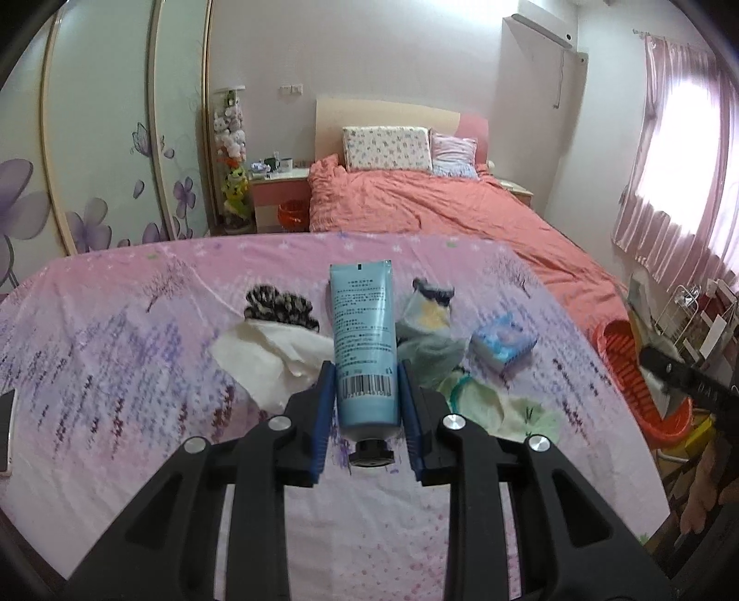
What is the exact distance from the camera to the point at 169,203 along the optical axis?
4.198 feet

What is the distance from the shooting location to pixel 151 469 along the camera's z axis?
15.4cm

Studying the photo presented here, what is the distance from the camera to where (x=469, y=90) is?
1830 mm

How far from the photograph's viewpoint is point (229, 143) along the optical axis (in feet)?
5.360

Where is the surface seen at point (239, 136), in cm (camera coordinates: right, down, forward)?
(-93.5, -120.4, 165.6)

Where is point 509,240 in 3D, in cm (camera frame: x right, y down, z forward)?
(66.6, -28.9, 120.0)

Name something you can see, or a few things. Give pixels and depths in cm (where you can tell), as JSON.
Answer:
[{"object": "crumpled white tissue", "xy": [272, 356], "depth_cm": 21.9}, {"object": "pink flowered tablecloth", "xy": [116, 370]}, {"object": "blue tissue pack", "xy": [503, 342], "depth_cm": 28.1}, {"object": "light blue tube", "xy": [365, 342], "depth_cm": 11.1}, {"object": "black patterned scrunchie", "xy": [281, 305], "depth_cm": 26.4}, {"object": "phone", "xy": [5, 430]}]

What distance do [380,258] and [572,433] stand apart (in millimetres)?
360

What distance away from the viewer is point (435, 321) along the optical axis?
29.5 cm

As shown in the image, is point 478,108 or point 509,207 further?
point 478,108

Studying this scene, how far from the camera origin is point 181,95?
1.126 metres

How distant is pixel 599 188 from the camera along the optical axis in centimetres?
194.1

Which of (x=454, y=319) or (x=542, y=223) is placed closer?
(x=454, y=319)

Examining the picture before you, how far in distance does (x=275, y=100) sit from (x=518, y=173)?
2367mm

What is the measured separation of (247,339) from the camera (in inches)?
8.82

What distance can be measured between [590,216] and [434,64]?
81.59 inches

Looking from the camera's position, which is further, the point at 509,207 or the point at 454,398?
the point at 509,207

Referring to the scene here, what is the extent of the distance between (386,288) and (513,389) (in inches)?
8.65
